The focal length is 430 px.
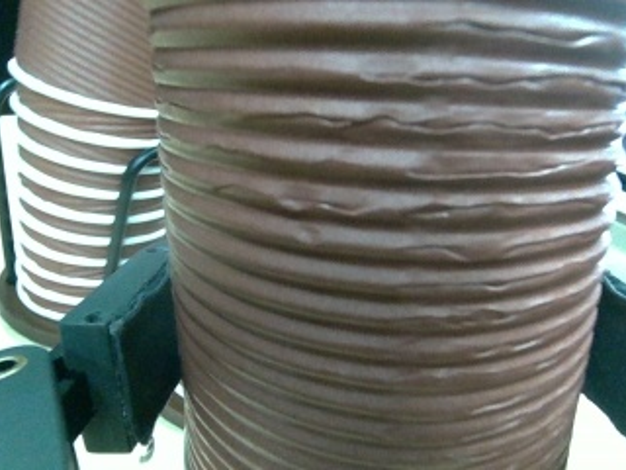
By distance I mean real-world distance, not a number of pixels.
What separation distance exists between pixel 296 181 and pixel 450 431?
0.126 feet

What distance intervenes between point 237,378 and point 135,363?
0.065 feet

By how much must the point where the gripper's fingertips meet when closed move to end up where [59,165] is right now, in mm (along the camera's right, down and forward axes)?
(-134, -39, 95)

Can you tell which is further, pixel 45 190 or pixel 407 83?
pixel 45 190

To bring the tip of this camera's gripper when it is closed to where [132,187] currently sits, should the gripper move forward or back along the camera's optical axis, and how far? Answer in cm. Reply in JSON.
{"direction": "forward", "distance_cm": 10.3}

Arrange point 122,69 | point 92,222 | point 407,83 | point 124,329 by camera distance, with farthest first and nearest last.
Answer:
point 92,222, point 122,69, point 124,329, point 407,83

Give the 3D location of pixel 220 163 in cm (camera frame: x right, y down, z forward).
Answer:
(-1.1, -0.9, 5.2)

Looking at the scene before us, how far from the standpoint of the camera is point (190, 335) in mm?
65

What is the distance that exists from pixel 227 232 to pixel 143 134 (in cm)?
18.0

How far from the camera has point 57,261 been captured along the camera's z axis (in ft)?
0.760

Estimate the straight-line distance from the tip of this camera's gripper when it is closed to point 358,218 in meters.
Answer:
0.066

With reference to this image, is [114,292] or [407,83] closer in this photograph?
[407,83]

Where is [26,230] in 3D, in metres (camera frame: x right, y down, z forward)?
(-0.151, -0.003, 0.230)

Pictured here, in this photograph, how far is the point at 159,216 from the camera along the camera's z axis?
9.44 inches

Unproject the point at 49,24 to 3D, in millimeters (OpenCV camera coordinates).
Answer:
(-113, -90, 187)

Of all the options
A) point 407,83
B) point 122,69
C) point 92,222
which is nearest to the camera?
point 407,83

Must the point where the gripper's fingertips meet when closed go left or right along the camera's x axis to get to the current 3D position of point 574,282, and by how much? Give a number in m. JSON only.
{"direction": "right", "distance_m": 0.021}

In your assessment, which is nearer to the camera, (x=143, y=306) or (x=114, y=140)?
(x=143, y=306)

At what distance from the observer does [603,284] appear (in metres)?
0.075

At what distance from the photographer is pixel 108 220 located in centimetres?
22.4

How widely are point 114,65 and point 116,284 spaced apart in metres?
0.153

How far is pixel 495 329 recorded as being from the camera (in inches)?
2.07

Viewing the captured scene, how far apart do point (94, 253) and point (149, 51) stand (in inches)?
4.26

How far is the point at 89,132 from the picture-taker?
0.201 metres

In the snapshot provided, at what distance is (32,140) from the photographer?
205 millimetres

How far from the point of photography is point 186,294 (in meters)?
0.063

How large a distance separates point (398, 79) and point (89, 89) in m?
0.191
